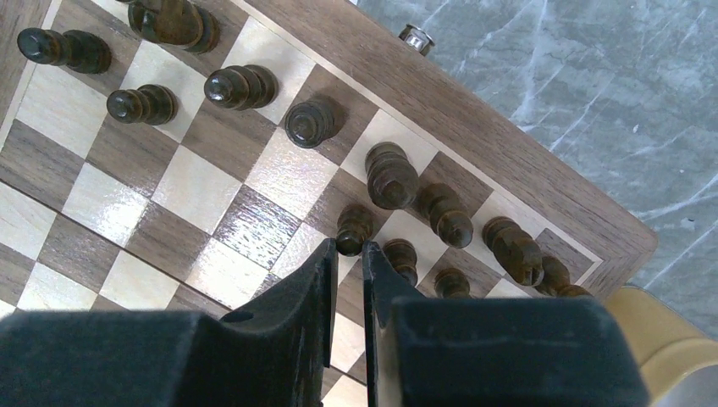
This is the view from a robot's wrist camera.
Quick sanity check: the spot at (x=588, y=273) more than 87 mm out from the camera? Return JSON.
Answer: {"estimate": true}
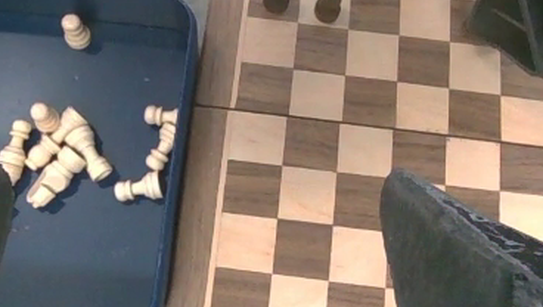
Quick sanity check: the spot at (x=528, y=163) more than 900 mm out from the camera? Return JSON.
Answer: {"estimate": false}
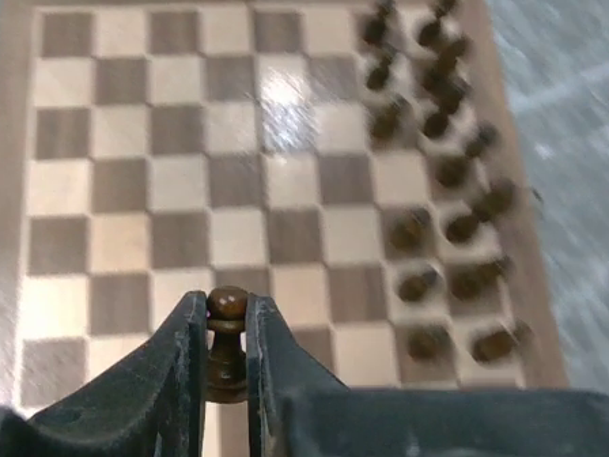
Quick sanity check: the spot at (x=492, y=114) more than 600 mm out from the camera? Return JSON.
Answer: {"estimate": false}
